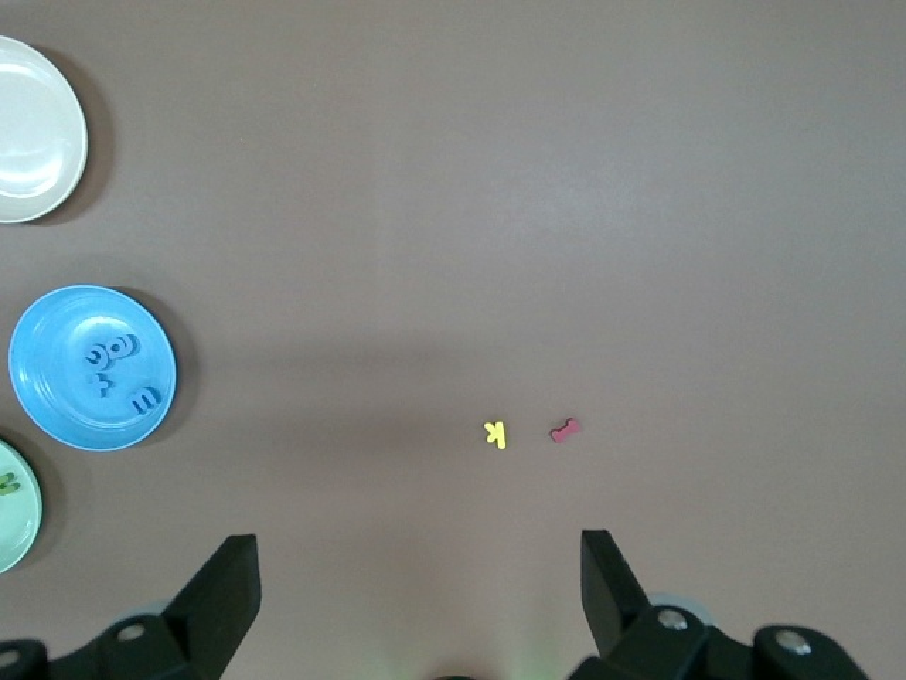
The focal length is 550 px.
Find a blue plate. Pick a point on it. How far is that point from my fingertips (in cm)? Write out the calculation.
Where the fingertips would meet: at (420, 541), depth ≈ 16.4 cm
Blue plate: at (64, 411), depth ≈ 65.7 cm
Ahead = object depth − fingertip depth = 65.7 − 16.4 = 49.3 cm
Right of the fingertips ≈ -46.4 cm
Down from the fingertips ≈ 2.4 cm
Straight-line distance = √(ahead² + right² + down²) = √(49.3² + (-46.4)² + 2.4²) = 67.7 cm
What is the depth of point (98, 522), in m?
0.692
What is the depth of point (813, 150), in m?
0.593
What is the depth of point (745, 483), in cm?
65.2
